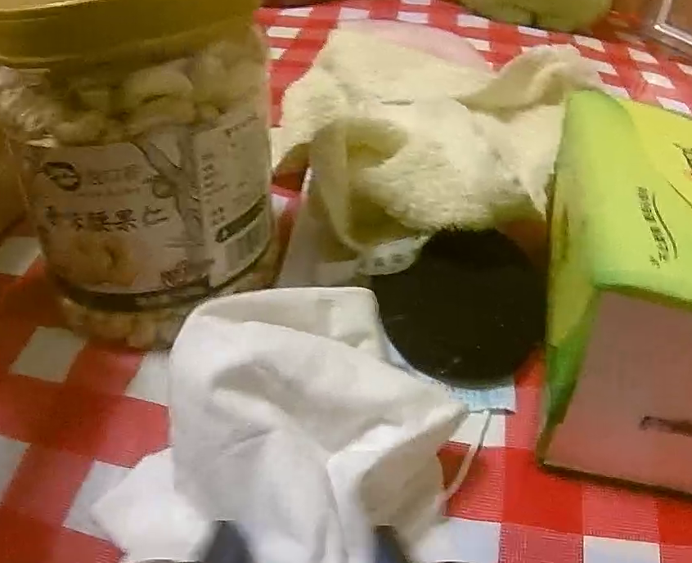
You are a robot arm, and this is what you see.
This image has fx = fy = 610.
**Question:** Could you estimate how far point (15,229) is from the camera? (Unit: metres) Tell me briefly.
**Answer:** Around 0.284 meters.

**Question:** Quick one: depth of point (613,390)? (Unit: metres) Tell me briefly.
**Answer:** About 0.152 meters from the camera.

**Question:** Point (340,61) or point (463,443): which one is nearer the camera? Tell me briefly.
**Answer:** Pretty sure it's point (463,443).

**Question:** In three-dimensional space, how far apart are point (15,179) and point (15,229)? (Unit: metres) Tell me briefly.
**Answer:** 0.026 meters

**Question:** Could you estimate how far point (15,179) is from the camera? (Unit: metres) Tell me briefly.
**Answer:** About 0.280 meters from the camera.

